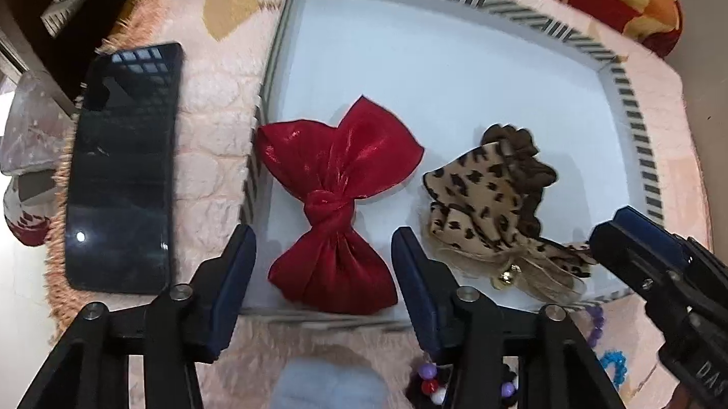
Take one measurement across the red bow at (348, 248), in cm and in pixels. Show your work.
Actual size ≈ 9.0 cm
Endpoints: (337, 127), (355, 314)
Size in pixels = √((355 − 337)² + (314 − 127)²) = 188 px
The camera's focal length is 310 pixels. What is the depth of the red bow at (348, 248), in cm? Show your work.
Depth = focal length × actual size / size in pixels = 310 × 9.0 / 188 = 14.8 cm
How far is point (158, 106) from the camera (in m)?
0.169
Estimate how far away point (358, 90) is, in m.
0.190
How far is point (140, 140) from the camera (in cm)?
16.0
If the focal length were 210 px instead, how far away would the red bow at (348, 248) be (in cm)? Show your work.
Depth = focal length × actual size / size in pixels = 210 × 9.0 / 188 = 10.1 cm
